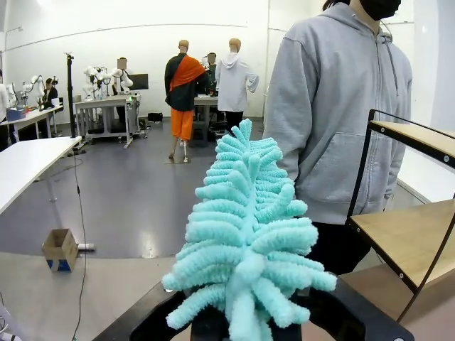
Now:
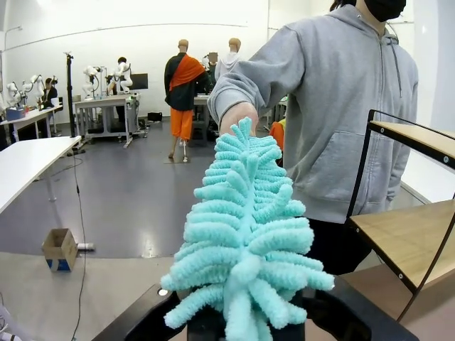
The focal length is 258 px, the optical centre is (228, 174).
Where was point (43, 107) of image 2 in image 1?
[43, 107]
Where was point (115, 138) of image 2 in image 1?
[115, 138]
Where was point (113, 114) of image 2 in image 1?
[113, 115]
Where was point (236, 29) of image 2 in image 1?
[236, 29]
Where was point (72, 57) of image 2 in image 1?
[72, 58]
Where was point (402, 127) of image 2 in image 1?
[402, 127]
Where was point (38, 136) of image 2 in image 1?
[38, 137]
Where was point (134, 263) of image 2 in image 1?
[134, 263]
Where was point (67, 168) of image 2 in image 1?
[67, 168]
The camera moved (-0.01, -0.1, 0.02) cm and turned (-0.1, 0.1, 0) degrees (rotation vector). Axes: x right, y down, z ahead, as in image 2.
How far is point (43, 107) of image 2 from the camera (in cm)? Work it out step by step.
Match in image 1: (43, 107)
Lens distortion: too large to triangulate
Depth by eye ≈ 326.5 cm
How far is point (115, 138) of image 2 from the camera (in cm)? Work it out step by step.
Match in image 1: (115, 138)
Lens distortion: too large to triangulate
Depth by eye ≈ 474.1 cm
